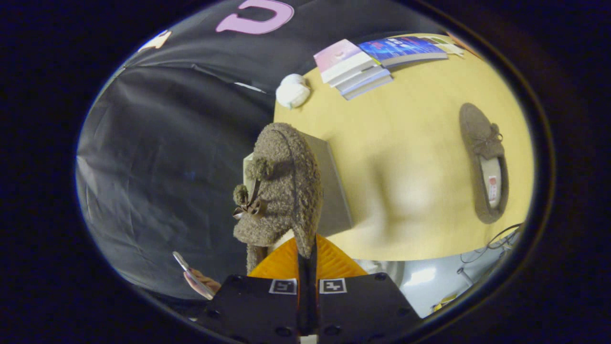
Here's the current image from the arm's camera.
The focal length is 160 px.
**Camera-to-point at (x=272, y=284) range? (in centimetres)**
6.2 cm

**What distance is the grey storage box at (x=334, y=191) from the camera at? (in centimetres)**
34.7 cm

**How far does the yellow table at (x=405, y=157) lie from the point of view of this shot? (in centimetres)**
27.8 cm

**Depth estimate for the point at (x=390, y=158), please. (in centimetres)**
30.2 cm

